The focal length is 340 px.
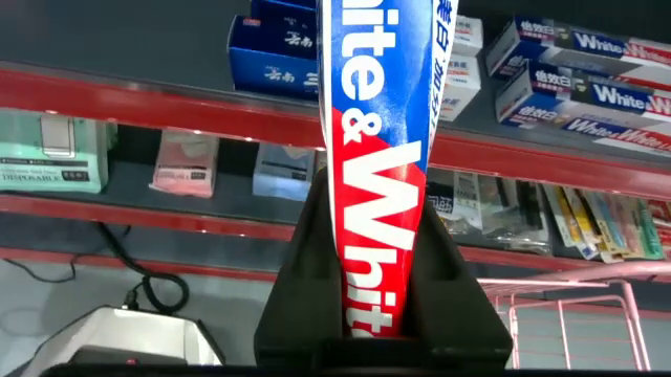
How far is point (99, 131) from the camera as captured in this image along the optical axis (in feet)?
2.124

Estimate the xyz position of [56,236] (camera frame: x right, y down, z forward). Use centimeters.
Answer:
(-80.8, 13.4, 98.8)

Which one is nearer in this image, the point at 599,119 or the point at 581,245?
the point at 599,119

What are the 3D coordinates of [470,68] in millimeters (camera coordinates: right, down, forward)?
(124, -111, 309)

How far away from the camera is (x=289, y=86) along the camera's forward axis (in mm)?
305

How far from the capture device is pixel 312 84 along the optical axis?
30.2 centimetres

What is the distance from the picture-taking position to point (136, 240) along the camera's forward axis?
103.6cm

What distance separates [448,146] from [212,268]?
89.9 centimetres

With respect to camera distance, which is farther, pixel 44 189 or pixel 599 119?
pixel 44 189

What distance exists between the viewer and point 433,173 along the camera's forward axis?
2.301ft

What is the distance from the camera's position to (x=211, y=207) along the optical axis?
699 millimetres

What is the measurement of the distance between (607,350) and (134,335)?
1565 mm

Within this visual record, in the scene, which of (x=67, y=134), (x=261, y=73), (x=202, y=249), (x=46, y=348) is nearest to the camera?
(x=261, y=73)

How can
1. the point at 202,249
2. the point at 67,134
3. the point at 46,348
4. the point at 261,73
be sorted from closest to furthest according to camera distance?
the point at 261,73 → the point at 67,134 → the point at 46,348 → the point at 202,249

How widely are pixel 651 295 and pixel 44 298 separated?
2022 mm

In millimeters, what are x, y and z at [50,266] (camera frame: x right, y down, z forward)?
(-861, 233, 1033)

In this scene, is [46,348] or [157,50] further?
[46,348]

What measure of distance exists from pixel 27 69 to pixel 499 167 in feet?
1.481

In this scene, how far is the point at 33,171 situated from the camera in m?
0.622

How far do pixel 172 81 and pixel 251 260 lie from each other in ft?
2.715

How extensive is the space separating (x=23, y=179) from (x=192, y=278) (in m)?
0.558

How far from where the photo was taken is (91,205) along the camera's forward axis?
66.6cm

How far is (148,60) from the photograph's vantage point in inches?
12.14
